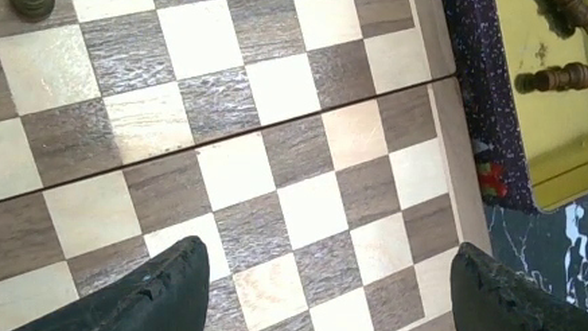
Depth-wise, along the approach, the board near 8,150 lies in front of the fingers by 0.066 meters.
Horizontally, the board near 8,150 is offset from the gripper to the left.
